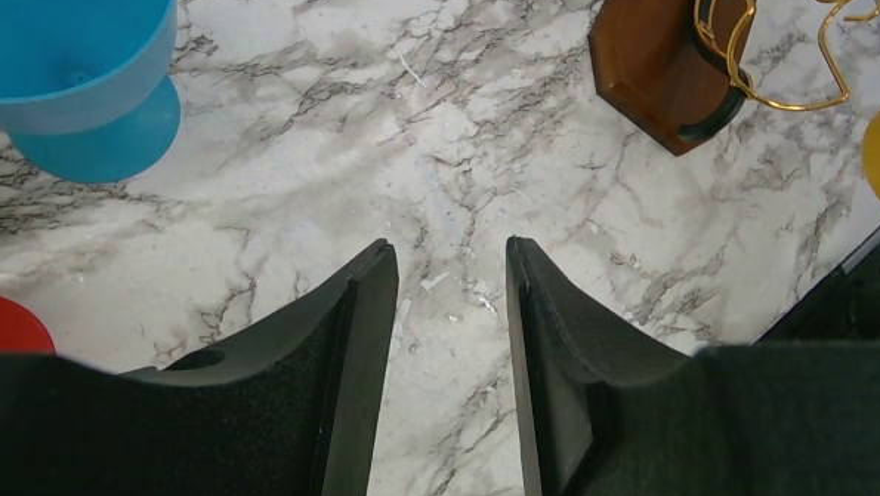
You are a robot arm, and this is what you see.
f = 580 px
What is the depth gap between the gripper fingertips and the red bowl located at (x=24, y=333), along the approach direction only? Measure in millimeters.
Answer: Roughly 32 mm.
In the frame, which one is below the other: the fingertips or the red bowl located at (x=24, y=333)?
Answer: The red bowl located at (x=24, y=333) appears below the fingertips in the frame.
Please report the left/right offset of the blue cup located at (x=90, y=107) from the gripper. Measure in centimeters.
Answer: Best guess: 10.1 cm left.
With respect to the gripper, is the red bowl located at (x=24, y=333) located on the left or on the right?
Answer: That's left.
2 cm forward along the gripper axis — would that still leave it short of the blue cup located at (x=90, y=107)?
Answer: yep
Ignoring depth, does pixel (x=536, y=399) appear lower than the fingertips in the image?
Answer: Yep.
